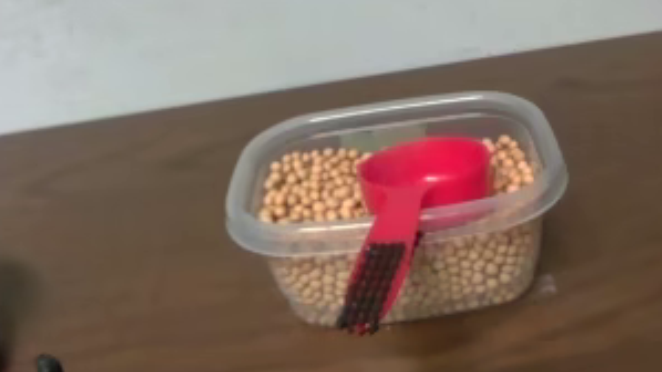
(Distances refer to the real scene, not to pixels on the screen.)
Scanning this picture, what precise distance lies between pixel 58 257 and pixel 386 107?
22.9 cm

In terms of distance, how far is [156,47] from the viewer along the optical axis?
61.0 cm

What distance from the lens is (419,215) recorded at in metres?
0.29

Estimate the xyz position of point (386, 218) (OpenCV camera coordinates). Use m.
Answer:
(0.023, 0.013, 0.291)

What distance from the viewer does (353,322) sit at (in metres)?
0.24

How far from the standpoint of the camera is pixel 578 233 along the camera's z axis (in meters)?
0.38

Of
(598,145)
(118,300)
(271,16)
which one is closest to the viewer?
(118,300)

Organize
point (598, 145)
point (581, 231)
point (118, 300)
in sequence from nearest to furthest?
point (581, 231), point (118, 300), point (598, 145)

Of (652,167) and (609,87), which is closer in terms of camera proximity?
(652,167)

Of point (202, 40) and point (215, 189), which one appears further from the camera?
point (202, 40)

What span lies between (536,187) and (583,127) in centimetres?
20.0

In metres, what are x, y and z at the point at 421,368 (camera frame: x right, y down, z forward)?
(0.042, 0.083, 0.327)

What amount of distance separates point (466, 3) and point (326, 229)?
34.8 centimetres

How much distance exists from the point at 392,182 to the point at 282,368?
0.339ft

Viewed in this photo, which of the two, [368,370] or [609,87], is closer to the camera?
[368,370]

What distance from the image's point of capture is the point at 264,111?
0.60 meters

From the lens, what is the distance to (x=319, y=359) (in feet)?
1.13

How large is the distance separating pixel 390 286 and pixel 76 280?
259 millimetres

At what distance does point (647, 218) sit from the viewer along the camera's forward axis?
0.38 m

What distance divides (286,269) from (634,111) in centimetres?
29.4

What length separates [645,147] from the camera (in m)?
0.45

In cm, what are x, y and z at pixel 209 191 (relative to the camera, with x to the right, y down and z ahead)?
(-8.1, 0.4, 50.5)

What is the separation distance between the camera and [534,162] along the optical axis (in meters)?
0.34
